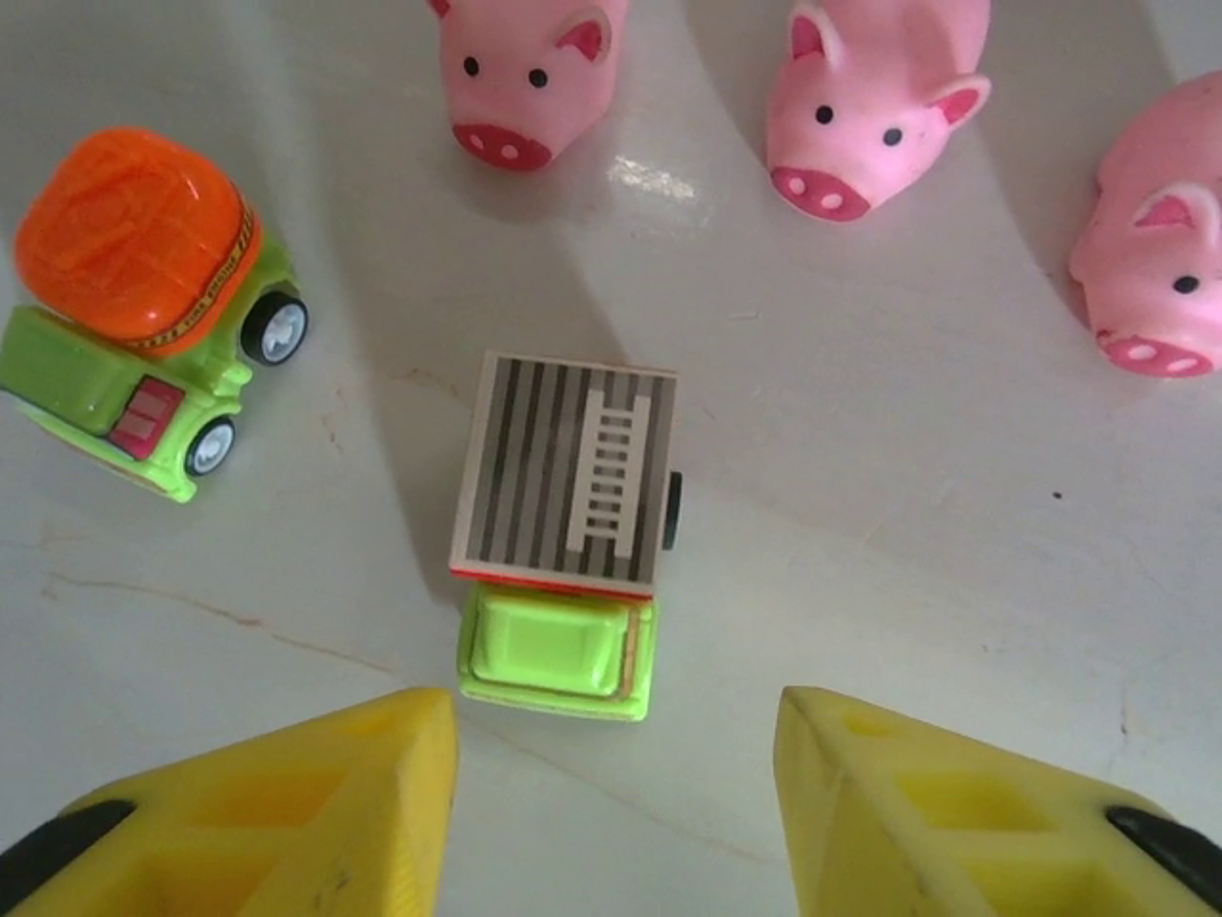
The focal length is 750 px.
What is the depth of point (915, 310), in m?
0.133
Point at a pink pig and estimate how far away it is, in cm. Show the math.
Position in the image: (875, 85)
Edges: (768, 110), (976, 110)
Apparent size = 976 - 768 = 208 px
True size ≈ 3.2 cm
Depth = focal length · true size / apparent size = 750 · 3.2 / 208 = 11.5 cm
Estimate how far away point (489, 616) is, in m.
0.096
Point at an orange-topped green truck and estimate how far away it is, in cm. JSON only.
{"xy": [159, 277], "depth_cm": 10.1}
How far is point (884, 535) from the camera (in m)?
0.126
